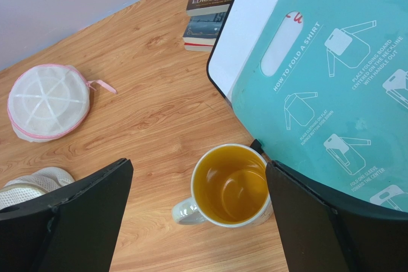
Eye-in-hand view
sideways offset the mug at pixel <231, 185> vs gripper
(in m)
=> 0.049 right
Does the TCP fall short of the mug at pixel <231, 185> after 0.045 m along its heading? True or false?
=> true
